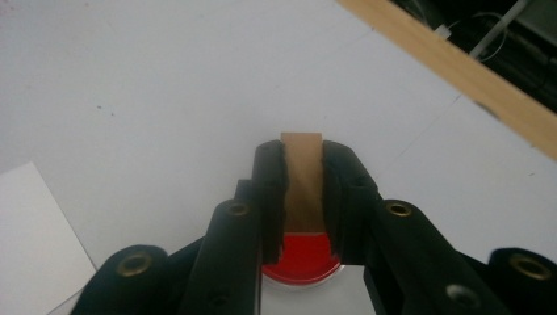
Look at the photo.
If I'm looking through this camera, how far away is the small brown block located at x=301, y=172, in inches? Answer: 4.0 in
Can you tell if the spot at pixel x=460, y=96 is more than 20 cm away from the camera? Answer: yep
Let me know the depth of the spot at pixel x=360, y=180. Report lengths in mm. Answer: 81 mm
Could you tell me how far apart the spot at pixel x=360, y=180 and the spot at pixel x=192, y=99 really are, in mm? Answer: 198 mm
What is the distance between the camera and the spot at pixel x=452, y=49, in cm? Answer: 36.3 cm
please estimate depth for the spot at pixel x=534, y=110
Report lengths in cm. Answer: 32.6 cm
